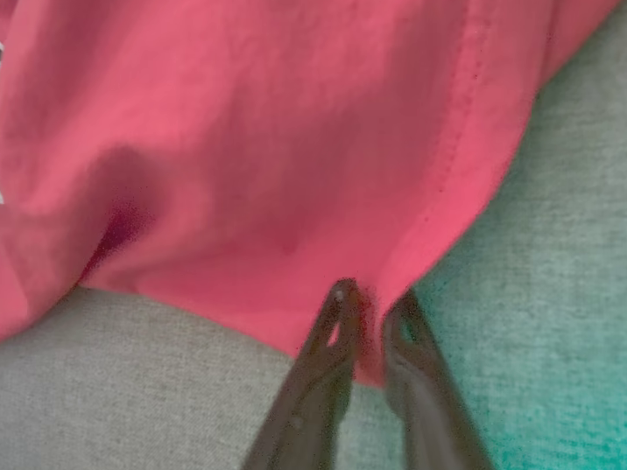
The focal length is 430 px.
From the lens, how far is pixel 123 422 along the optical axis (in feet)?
0.481

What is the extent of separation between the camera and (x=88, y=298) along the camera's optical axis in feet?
0.572

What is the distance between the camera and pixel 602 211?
80 millimetres

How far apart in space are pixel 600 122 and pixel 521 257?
0.033 metres

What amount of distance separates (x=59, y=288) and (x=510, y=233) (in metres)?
0.153

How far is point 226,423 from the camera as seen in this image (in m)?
0.121

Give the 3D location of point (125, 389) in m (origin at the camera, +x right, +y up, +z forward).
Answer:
(-0.063, -0.052, 0.150)

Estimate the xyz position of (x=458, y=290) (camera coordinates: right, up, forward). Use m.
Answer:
(0.032, -0.012, 0.092)

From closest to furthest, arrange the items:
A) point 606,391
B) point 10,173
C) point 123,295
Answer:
point 606,391
point 10,173
point 123,295

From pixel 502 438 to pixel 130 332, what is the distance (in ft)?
0.413

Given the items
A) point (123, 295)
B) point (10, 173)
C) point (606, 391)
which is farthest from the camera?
point (123, 295)

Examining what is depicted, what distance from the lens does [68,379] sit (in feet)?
0.555

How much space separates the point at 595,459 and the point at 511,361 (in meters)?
0.022

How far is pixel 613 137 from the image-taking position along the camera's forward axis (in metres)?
0.083

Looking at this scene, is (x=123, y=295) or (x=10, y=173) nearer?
(x=10, y=173)

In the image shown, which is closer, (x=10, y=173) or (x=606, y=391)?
(x=606, y=391)

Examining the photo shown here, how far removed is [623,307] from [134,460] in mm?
145

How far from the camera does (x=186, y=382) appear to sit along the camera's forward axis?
0.441 feet

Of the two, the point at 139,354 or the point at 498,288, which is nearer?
the point at 498,288

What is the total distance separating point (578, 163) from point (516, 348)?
41 millimetres

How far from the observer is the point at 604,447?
0.230ft

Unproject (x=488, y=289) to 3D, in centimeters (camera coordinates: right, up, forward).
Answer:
(3.7, -1.2, 8.9)

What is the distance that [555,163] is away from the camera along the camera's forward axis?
3.49 inches
